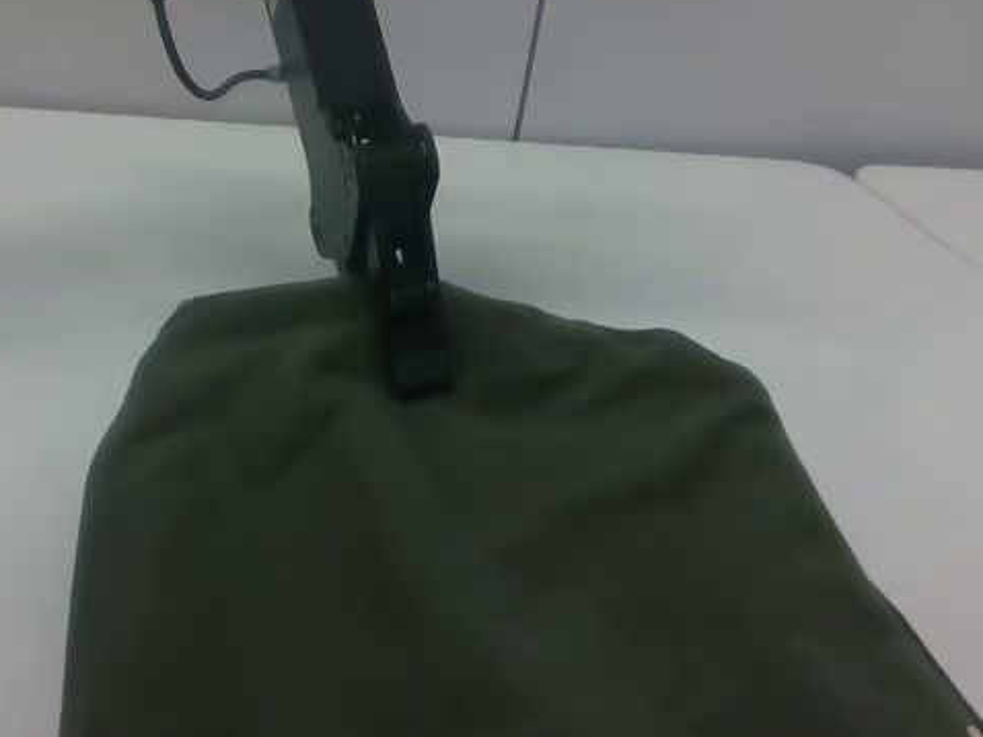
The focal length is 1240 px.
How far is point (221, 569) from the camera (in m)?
0.351
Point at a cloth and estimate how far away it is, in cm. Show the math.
Location: (545, 612)
Edges: (77, 571), (860, 571)
Apparent size = 860 - 77 = 783 px
True size ≈ 23.6 cm
Distance from the camera = focal length × true size / apparent size = 1240 × 23.6 / 783 = 37.4 cm
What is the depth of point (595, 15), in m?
0.764
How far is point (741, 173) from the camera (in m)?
0.775
